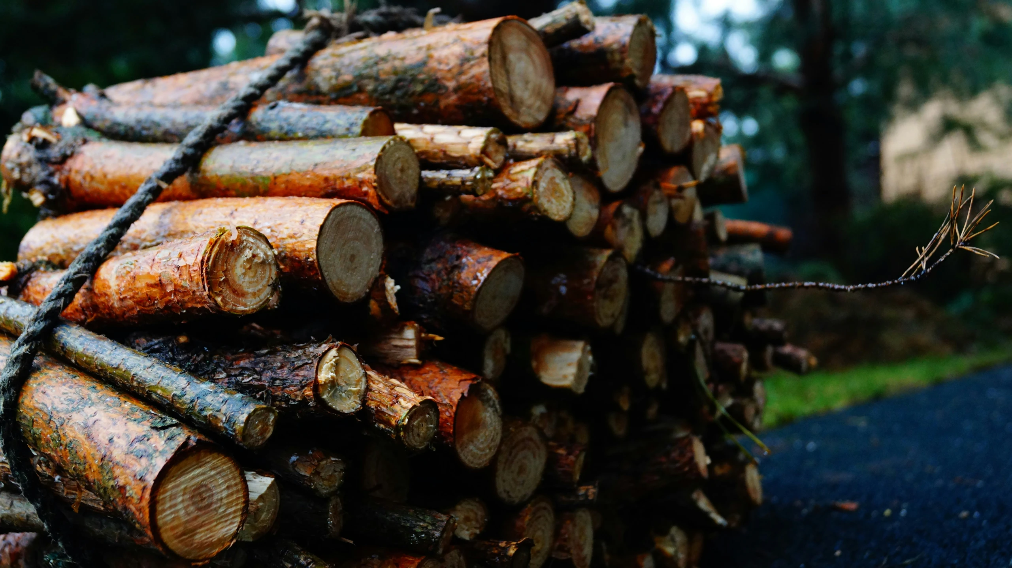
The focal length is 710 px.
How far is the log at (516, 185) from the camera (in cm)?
223.4
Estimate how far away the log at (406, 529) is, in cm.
197.8
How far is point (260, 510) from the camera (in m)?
1.737
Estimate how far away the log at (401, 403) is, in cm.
185.0
